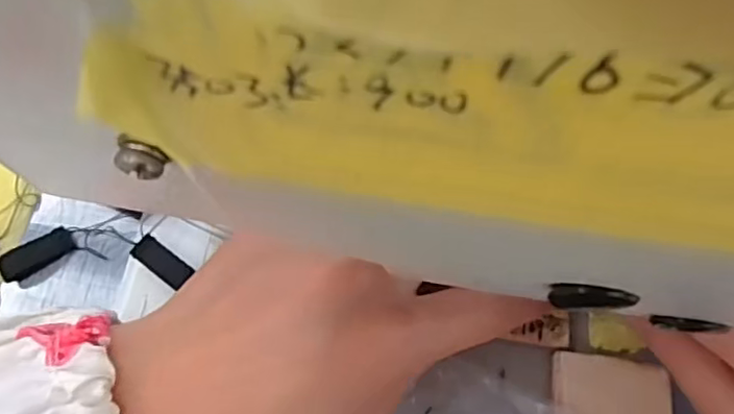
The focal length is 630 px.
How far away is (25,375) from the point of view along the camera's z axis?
0.166 metres

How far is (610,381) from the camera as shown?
21.3cm

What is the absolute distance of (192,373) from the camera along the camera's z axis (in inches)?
6.91

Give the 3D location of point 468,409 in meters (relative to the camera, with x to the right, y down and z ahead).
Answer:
(0.035, 0.068, 0.217)

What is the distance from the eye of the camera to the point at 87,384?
0.543 ft

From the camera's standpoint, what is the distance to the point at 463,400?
0.218 m

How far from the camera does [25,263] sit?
0.240 metres

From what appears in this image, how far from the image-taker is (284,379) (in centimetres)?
17.0

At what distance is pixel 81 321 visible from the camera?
18.0 cm

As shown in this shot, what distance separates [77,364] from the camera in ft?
0.553

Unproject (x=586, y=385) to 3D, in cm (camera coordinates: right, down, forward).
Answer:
(7.4, 5.9, 21.3)

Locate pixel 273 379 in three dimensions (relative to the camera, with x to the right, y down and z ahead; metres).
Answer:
(-0.024, 0.045, 0.170)
